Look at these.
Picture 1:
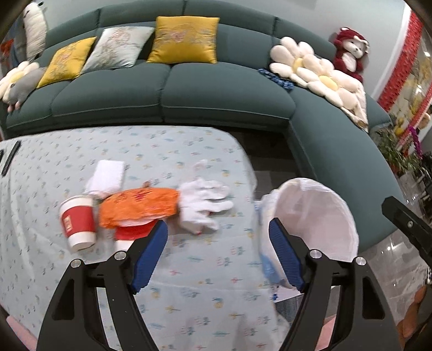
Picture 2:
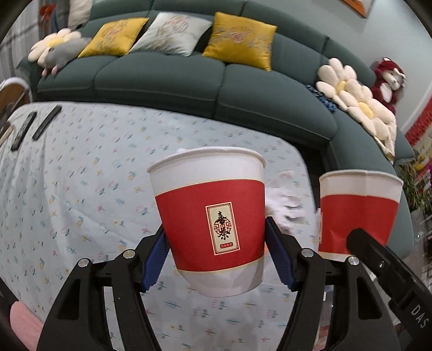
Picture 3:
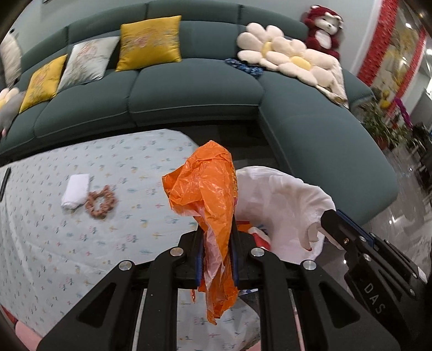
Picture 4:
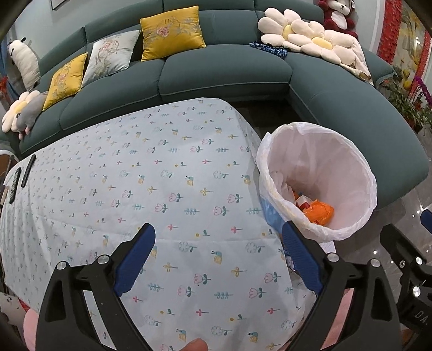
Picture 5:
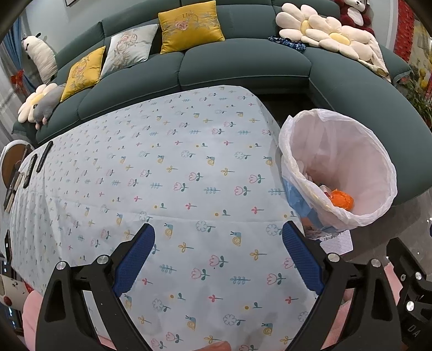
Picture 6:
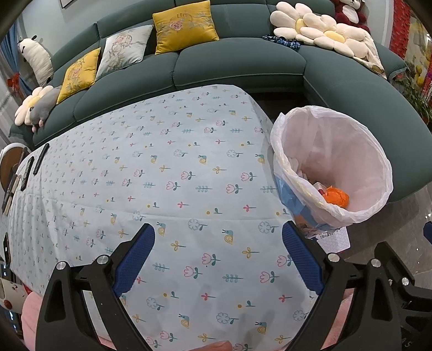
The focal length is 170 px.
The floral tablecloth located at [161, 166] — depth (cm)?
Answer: 29.4 cm
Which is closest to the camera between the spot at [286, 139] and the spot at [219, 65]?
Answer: the spot at [286, 139]
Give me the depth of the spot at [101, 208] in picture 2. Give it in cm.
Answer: 25.0 cm
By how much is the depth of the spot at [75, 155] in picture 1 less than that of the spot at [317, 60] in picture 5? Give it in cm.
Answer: 31.5 cm
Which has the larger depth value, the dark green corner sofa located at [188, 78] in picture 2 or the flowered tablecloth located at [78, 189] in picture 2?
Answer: the dark green corner sofa
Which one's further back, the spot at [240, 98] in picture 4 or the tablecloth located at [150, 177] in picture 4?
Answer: the spot at [240, 98] in picture 4
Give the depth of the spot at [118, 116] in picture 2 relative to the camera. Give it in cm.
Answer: 38.5 cm
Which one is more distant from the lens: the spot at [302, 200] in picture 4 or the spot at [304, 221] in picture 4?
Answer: the spot at [302, 200] in picture 4
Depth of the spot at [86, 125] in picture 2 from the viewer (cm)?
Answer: 34.5 cm
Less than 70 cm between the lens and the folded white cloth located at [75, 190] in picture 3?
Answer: yep
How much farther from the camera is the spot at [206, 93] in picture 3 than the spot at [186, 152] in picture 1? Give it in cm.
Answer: 37.3 cm
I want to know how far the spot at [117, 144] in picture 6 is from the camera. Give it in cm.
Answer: 35.1 cm
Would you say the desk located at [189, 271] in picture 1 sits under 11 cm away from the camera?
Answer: nope
